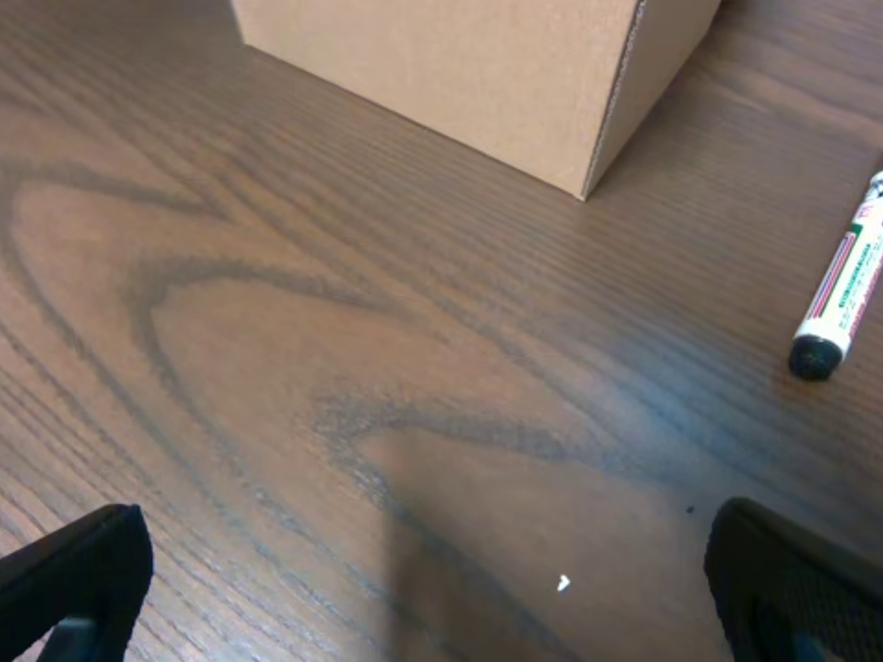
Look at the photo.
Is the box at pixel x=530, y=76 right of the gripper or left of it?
right
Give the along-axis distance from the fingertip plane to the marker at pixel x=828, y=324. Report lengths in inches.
4.1 in
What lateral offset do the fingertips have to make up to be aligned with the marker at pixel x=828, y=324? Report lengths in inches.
right: 5.2 in
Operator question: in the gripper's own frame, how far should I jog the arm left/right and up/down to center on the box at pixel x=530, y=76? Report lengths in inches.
right: 1.5 in, then up: 2.6 in
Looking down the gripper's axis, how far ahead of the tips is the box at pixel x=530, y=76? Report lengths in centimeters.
15.5 cm
